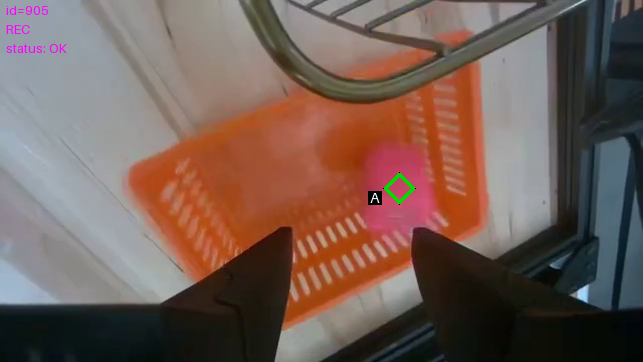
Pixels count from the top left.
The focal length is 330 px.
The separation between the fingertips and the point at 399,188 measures 9.3 centimeters.
